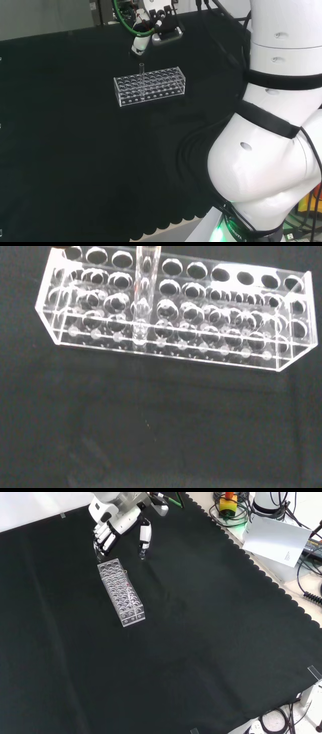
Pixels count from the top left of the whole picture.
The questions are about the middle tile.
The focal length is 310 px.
From the camera, how far is the rack at (176, 321)? Tell me briefly.
About 0.290 metres.

The point at (220, 302) closer than the tube at (142, 296)? Yes or no?
No

Depth reading at the point at (129, 281)? Tell me briefly.
0.319 metres from the camera.

Between the point at (99, 474) and the point at (143, 276), which is at greater depth? Answer in a sentence.
The farther one is the point at (99, 474).

The point at (17, 471) is how far from the camera? Answer in a sentence.
The point at (17, 471) sits about 0.288 metres away.

The point at (96, 362) — depth? Tell me briefly.
Maybe 0.331 metres.

Is the point at (4, 332) out past 0.8 metres from the camera? Yes or no?
No

